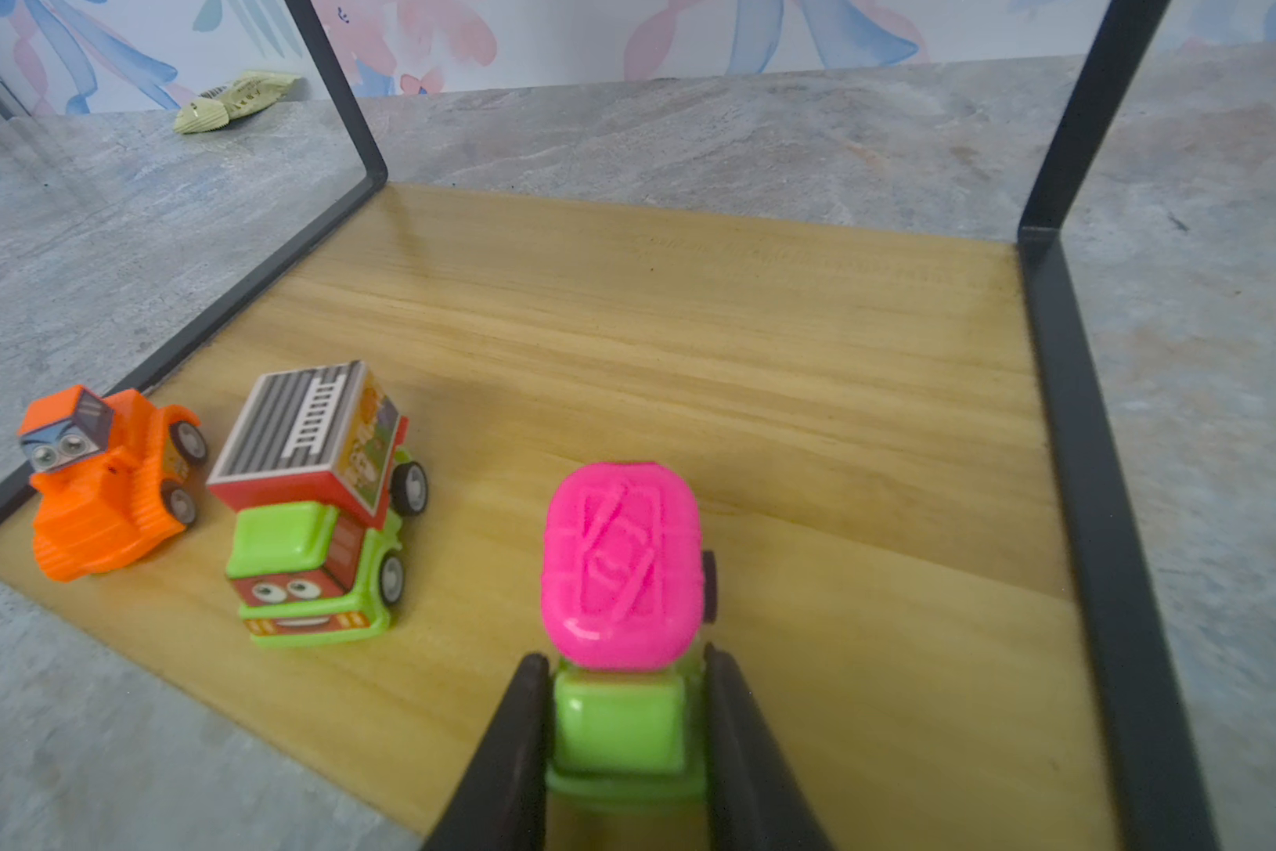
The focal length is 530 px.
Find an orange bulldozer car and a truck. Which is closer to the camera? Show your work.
Orange bulldozer car: at (114, 452), depth ≈ 13.6 cm
Truck: at (318, 474), depth ≈ 10.6 cm
Compare the depths: 10.6 < 13.6
Closer to the camera: truck
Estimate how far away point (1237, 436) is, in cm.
13.7
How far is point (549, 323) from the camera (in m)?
0.182
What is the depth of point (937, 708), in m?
0.098
